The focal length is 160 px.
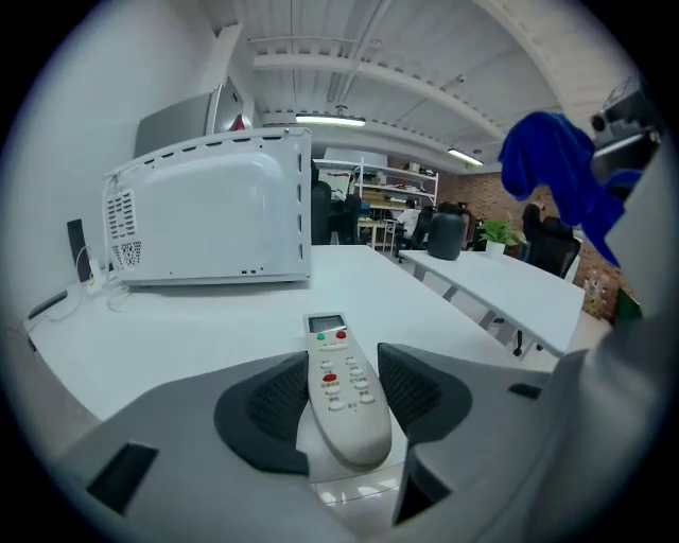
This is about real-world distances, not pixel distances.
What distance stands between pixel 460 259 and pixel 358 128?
3680mm

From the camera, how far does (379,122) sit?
2646 millimetres

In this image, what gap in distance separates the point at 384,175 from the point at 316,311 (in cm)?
385.4

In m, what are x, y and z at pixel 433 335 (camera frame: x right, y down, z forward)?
(0.120, 0.087, 0.185)

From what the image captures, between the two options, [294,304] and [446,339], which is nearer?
[446,339]

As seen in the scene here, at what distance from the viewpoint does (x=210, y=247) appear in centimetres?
20.7

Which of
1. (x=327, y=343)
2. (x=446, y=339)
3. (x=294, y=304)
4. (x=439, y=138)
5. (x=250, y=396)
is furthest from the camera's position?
(x=439, y=138)

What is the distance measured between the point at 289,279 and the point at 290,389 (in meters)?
0.213

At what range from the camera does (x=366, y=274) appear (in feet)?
1.192

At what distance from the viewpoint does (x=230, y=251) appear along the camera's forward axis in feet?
0.716

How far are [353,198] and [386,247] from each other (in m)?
2.275

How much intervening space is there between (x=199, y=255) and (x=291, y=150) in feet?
0.702

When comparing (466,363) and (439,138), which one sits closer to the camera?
(466,363)

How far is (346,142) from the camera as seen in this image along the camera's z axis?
2.936 meters

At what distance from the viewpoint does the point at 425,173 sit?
10.666 feet

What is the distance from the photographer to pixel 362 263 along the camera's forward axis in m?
0.427

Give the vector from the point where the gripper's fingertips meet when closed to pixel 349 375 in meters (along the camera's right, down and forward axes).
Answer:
(-0.003, 0.010, -0.024)

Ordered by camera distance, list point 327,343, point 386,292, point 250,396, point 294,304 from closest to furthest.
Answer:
point 250,396 < point 327,343 < point 294,304 < point 386,292

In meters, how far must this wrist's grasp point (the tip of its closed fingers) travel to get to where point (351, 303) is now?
0.138

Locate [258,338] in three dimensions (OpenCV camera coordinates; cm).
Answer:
(-9.7, 8.1, 16.6)

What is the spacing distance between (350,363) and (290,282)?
0.236 metres

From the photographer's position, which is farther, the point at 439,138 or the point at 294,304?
the point at 439,138

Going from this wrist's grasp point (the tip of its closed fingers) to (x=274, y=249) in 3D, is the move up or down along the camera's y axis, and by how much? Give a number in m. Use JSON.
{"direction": "up", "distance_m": 0.084}

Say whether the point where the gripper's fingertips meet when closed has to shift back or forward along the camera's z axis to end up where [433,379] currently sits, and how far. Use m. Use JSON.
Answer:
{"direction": "back", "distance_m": 0.060}

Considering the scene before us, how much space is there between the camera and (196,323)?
0.170m

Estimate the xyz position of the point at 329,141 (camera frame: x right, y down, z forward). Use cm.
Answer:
(-26.4, -272.6, 287.4)

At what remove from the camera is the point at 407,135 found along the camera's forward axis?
284.6 centimetres
